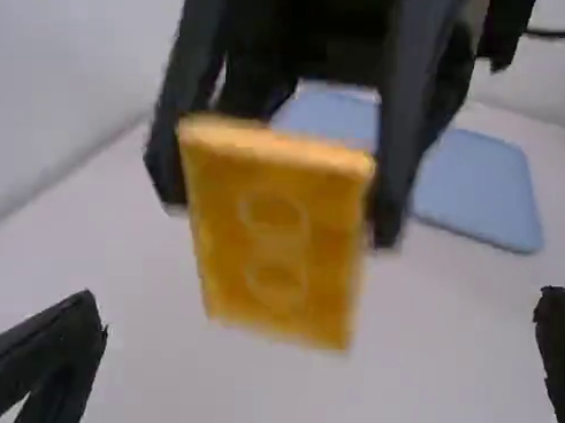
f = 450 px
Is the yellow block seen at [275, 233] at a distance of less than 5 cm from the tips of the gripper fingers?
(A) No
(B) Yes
B
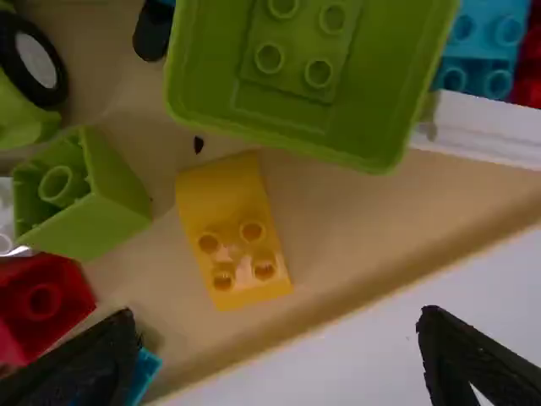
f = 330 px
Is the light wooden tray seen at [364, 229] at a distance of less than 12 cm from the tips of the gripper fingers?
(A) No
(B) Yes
B
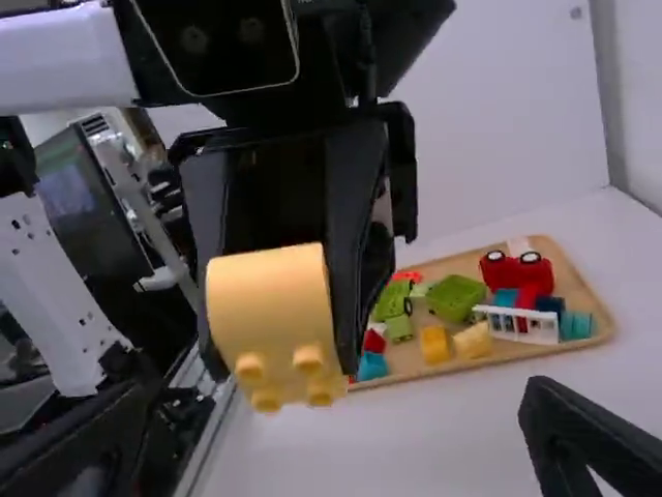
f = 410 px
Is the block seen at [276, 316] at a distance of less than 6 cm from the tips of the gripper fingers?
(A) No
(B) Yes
B
